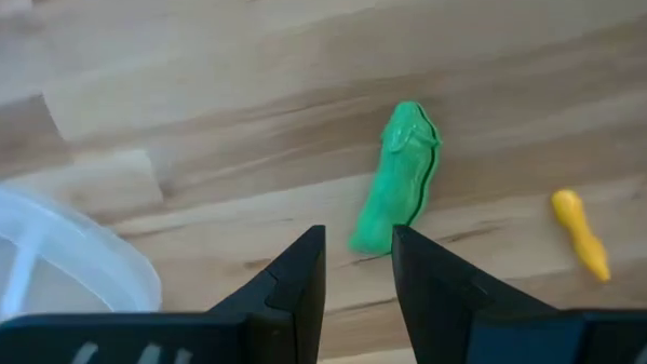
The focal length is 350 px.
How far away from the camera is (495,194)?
20.5cm

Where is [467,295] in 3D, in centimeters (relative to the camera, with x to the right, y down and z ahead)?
(2.6, 2.1, 6.4)

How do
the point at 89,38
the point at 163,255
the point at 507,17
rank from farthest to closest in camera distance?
the point at 163,255
the point at 89,38
the point at 507,17

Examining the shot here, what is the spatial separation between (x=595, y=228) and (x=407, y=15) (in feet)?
0.55

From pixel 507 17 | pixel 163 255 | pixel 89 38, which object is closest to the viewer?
pixel 507 17

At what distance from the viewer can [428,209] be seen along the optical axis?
211mm

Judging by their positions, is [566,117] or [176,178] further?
[176,178]

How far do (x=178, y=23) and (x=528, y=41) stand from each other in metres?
0.18

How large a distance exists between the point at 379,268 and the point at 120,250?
0.567ft

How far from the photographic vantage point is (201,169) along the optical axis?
21.4cm

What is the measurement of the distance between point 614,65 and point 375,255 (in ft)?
0.54

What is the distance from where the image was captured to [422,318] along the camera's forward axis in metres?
0.08

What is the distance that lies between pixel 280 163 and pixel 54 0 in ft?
0.49

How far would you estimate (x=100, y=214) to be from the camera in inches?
9.05

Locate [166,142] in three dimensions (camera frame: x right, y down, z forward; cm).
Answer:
(-9.4, -2.4, 21.1)

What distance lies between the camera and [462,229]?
8.38 inches

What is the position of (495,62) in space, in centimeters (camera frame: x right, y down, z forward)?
(9.1, -6.3, 18.3)

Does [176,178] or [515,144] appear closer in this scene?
[515,144]

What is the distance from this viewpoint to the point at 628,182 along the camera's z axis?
0.20 metres

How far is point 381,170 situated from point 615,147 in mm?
131

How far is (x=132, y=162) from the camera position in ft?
0.71

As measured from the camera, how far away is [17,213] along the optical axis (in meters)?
0.23
